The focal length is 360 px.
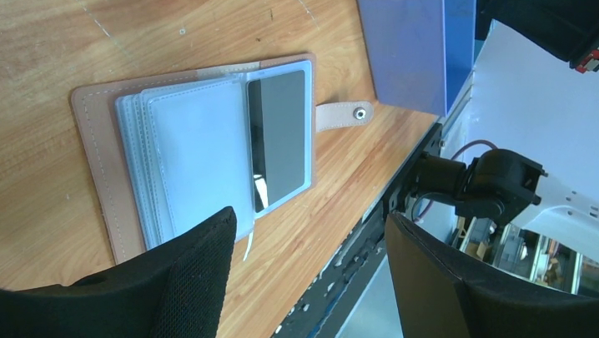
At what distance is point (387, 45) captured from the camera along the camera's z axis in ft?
0.986

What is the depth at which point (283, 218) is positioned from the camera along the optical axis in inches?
11.01

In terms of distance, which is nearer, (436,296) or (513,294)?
(513,294)

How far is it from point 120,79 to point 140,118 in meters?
0.019

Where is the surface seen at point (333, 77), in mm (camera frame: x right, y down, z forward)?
(28, -73, 289)

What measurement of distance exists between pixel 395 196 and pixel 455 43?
19.7cm

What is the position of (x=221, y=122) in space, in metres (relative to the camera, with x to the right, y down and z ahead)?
(-0.039, -0.023, 0.181)

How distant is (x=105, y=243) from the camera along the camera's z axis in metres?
0.168

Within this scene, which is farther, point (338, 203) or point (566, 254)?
point (566, 254)

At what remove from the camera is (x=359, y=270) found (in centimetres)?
43.3

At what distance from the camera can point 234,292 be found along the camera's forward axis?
0.253 metres

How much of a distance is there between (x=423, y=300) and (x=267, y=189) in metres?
0.155

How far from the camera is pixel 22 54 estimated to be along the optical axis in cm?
12.6

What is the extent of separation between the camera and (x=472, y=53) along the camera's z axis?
0.346 meters

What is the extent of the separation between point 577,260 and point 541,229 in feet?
16.226

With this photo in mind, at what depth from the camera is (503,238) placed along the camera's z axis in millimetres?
4366

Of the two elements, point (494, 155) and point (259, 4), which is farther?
point (494, 155)
